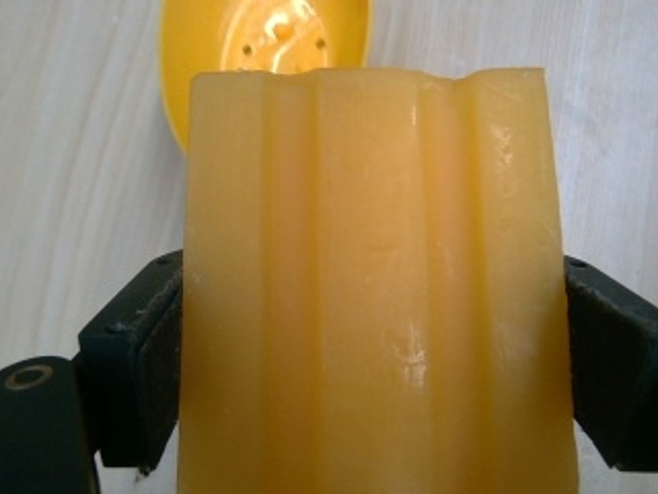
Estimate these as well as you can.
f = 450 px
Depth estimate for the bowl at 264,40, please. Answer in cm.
19.9

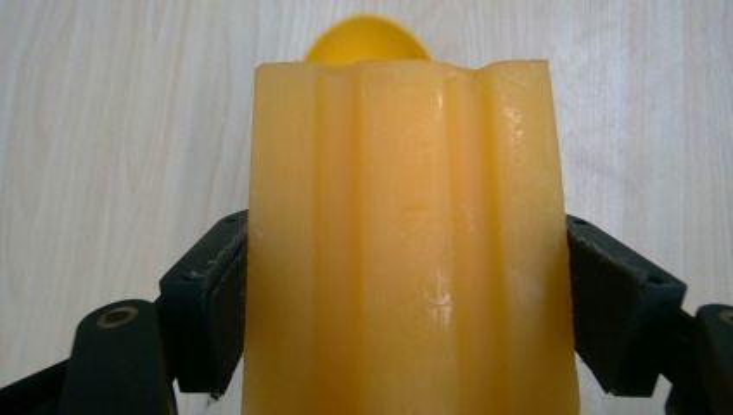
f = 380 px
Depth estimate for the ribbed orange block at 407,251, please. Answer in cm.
7.5

